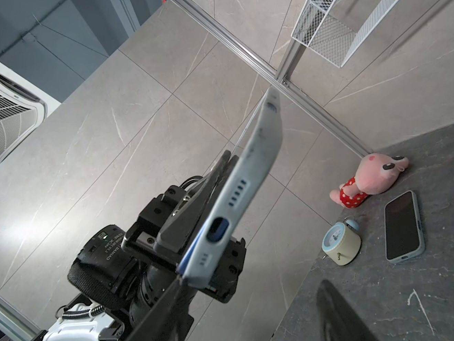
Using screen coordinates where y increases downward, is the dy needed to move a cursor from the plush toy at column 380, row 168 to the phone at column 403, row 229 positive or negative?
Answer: positive
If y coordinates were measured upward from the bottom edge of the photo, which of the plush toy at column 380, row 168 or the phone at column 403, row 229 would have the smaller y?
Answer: the phone
